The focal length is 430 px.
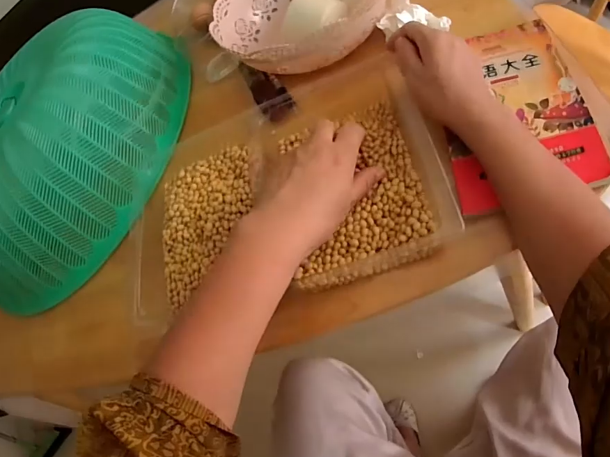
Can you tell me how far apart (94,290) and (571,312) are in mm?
534

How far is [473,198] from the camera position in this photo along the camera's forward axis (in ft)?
1.17

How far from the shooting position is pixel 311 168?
347 millimetres

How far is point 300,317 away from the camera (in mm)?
383

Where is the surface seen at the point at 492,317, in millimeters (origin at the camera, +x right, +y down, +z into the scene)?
(447, 228, 951)

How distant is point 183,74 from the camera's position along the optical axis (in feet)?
2.00

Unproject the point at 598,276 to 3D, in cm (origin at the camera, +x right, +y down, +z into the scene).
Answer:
(19.6, 4.0, 23.9)

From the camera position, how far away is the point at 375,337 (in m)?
1.19

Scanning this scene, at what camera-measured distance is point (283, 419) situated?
0.61m

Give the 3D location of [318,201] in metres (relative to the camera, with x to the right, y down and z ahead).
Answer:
(0.011, -0.021, 0.332)

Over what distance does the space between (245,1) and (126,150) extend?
273 millimetres

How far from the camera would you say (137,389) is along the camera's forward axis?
0.929ft

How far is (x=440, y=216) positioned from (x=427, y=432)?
0.75 metres

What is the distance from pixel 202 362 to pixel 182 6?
1.986 feet

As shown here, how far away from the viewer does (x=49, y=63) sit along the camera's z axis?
0.52 metres

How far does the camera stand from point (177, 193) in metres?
0.47
